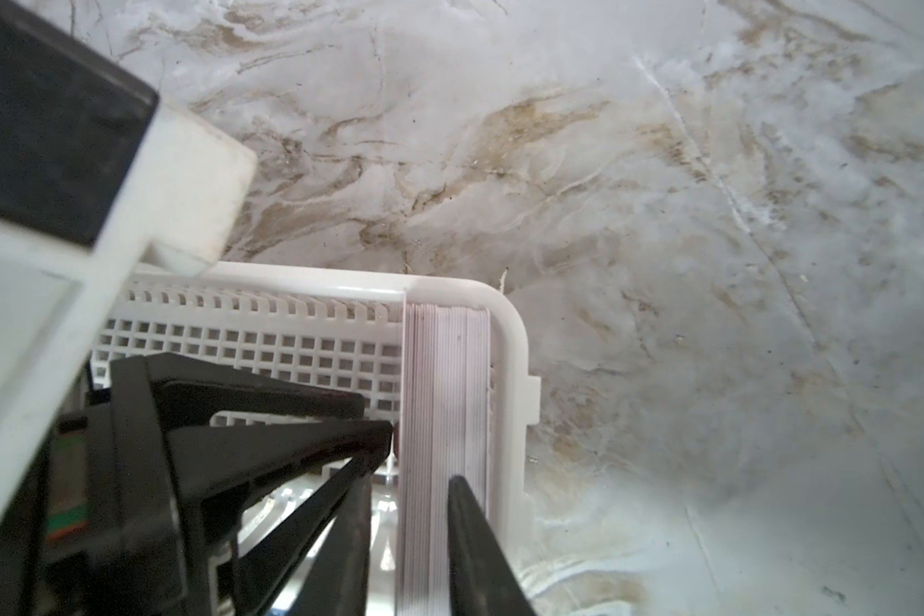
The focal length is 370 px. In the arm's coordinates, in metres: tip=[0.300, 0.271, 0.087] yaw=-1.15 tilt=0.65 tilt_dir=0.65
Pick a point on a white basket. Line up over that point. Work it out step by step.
White basket: pixel (509, 359)
Going straight down, the gripper lands at: (412, 482)
Offset right in the picture: about 0.029 m
Offset up in the picture: about 0.033 m
Picture right, in the arm's axes = (cos(yaw), sin(yaw)) = (cos(-1.15), sin(-1.15)) = (0.408, -0.913)
Picture up, in the arm's axes = (-sin(yaw), cos(yaw)) = (0.913, 0.408)
Move = offset right * picture right + offset up * picture up = 0.029 * (0.408, -0.913) + 0.033 * (0.913, 0.408) = (0.042, -0.013) m
Goal = tip + move = (0.300, 0.271) + (0.042, -0.013) = (0.342, 0.258) m
Distance to move = sqrt(0.042^2 + (-0.013)^2) = 0.044 m
Lined up before moving (within 0.02 m)? 0.044 >= 0.02, so no
